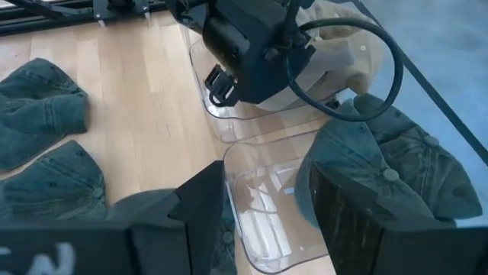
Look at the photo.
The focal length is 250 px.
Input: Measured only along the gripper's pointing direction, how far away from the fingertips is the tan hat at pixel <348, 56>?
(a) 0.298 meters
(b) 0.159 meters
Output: a
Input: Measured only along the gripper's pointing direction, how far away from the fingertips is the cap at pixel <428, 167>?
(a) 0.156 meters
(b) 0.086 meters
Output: a
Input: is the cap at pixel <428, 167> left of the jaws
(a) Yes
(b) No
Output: b
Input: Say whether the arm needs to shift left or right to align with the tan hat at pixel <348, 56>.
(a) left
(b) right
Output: b
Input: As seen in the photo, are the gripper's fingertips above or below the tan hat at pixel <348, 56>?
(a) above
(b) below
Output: b
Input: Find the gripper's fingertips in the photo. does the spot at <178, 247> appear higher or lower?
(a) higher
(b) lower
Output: b
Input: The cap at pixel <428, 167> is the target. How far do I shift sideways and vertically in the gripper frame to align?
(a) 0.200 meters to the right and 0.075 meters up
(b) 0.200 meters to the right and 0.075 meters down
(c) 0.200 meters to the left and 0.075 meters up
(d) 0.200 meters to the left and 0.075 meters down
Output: b
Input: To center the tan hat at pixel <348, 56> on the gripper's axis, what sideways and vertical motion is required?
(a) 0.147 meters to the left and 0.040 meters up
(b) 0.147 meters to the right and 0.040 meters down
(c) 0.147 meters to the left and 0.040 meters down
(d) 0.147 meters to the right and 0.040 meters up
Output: d
